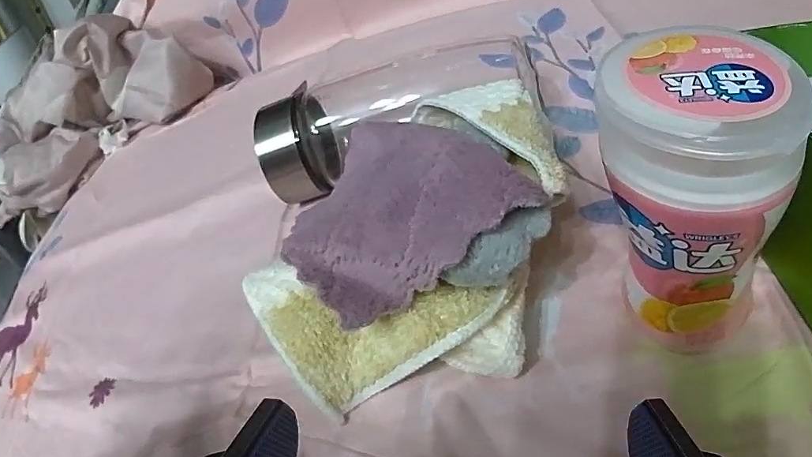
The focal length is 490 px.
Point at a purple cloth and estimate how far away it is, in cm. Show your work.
Pixel: (402, 214)
Edges: (297, 275), (484, 142)
Span in pixels = sqrt((484 - 297)^2 + (275 - 142)^2) = 229 px
Physical span: about 8.8 cm
Depth = focal length * physical span / span in pixels = 490 * 8.8 / 229 = 18.8 cm
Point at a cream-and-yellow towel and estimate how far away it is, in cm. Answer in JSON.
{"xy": [382, 344], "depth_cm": 19.0}
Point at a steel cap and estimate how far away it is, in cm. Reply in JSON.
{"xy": [303, 151], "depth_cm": 26.0}
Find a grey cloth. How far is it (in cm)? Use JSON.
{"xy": [504, 241], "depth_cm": 16.2}
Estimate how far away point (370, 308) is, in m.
0.173
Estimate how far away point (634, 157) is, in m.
0.119
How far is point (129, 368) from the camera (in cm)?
24.9
